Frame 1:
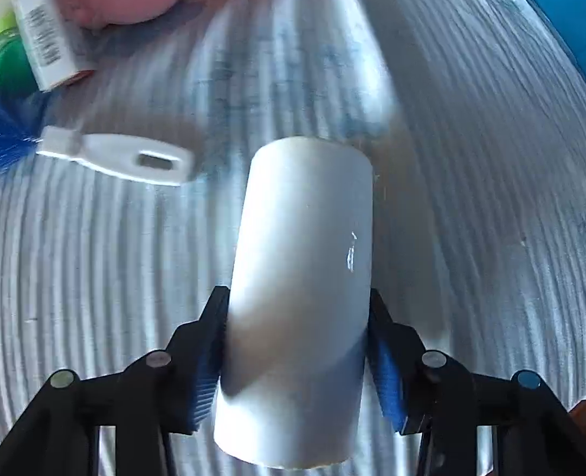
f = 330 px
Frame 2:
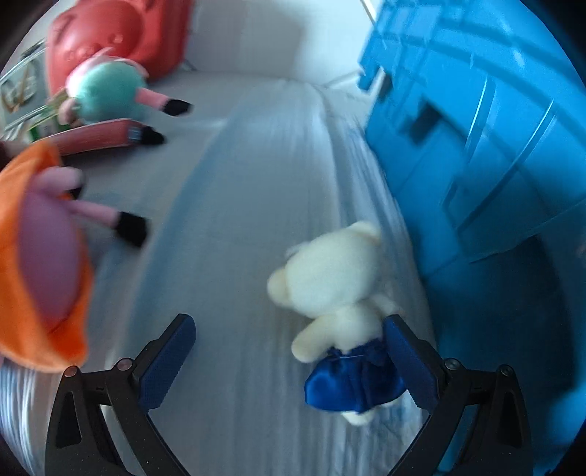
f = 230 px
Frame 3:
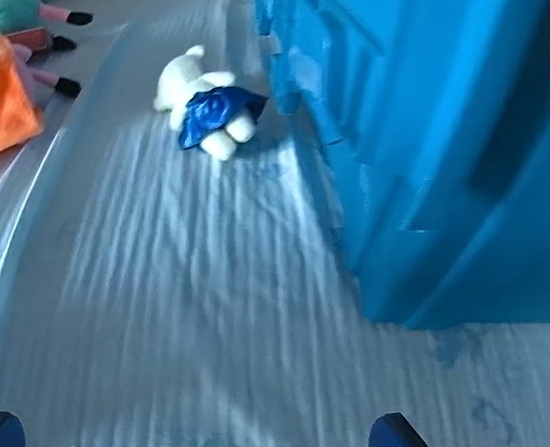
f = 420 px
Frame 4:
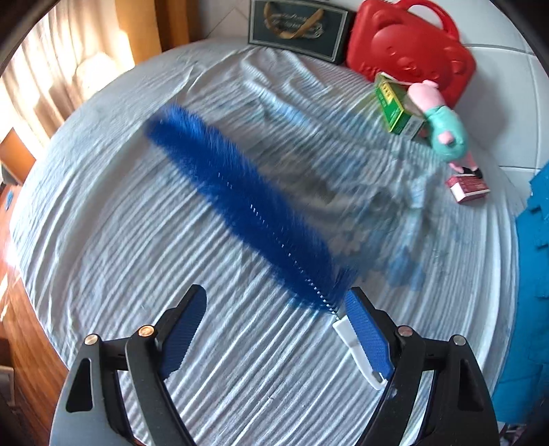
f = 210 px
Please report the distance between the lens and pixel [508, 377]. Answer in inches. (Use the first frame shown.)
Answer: About 5.0 inches
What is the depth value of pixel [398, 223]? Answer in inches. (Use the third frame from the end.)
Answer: About 7.9 inches
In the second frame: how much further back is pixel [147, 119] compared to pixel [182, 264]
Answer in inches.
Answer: About 2.9 inches
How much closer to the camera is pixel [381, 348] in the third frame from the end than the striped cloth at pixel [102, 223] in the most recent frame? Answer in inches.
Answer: 3.8 inches
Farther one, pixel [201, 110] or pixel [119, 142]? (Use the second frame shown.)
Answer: Pixel [201, 110]
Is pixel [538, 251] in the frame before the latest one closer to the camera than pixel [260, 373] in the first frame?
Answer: No
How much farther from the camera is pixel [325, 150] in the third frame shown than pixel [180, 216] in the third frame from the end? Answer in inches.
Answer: 7.6 inches
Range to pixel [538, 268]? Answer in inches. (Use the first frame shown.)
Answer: About 5.6 inches
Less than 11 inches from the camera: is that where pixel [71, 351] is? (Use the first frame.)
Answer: Yes
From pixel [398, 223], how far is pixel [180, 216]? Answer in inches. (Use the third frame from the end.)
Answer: About 7.5 inches
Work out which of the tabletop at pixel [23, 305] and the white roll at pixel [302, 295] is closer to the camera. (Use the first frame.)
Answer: The white roll
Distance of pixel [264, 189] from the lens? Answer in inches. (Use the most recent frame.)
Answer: About 7.5 inches
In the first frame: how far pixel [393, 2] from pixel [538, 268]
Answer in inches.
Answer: About 7.7 inches
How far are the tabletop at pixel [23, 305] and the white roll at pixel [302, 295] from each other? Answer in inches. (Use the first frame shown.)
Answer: About 5.8 inches
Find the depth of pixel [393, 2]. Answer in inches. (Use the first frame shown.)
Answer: About 7.2 inches
